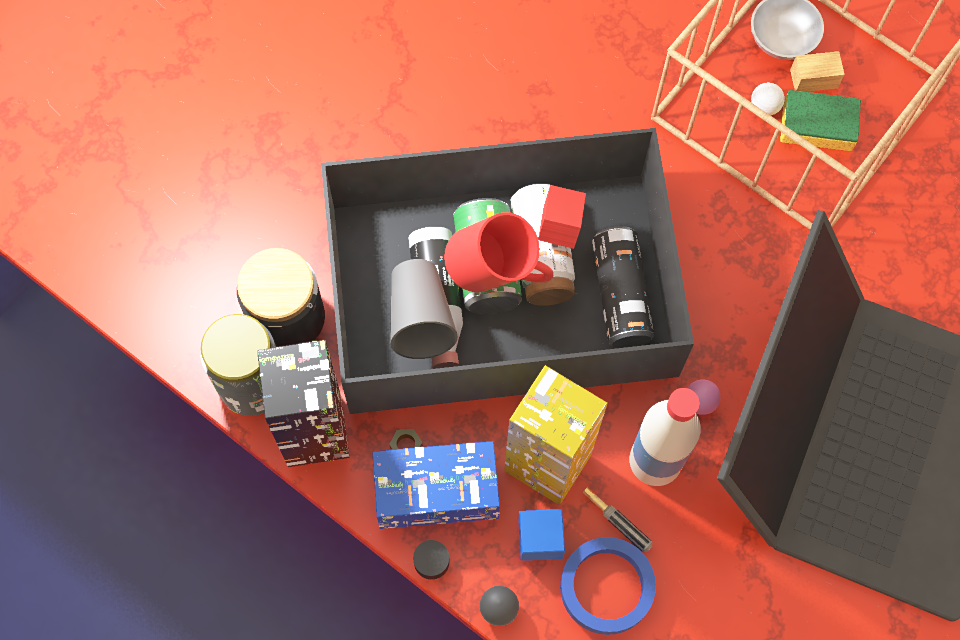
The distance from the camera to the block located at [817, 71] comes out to 1.80 meters.
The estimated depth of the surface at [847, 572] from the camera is 1.62 meters.
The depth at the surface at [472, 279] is 1.62 meters.
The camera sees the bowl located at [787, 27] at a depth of 1.86 meters.
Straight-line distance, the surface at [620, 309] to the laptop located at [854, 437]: 0.30 meters.
